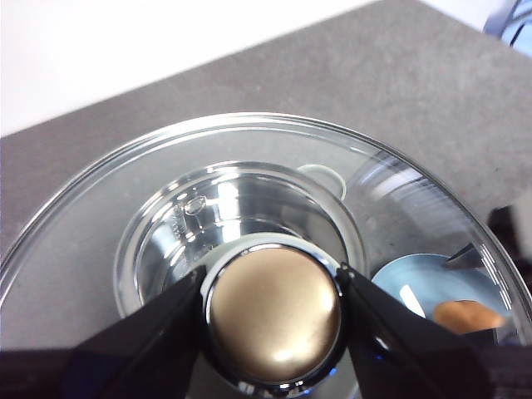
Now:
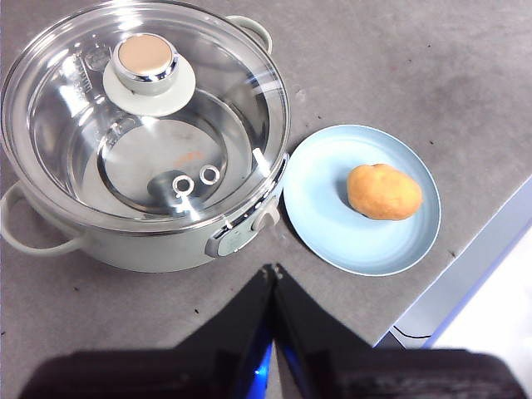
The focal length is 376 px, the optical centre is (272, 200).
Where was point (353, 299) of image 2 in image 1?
out of view
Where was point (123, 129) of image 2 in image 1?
hidden
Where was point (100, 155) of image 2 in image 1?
hidden
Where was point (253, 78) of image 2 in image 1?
[331, 219]
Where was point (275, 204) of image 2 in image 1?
hidden
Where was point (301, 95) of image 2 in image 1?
[371, 222]
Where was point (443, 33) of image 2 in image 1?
[509, 156]
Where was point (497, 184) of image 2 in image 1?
out of view
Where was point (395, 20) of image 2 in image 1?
[458, 147]
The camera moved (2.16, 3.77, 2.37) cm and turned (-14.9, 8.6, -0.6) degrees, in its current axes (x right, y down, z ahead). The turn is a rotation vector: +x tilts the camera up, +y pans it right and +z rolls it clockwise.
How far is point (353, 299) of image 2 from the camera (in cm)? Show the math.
Match in image 1: out of view, so can't triangulate
Depth ≈ 43.3 cm
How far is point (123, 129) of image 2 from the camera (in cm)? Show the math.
Match in image 1: hidden, so can't triangulate
Depth ≈ 42.3 cm
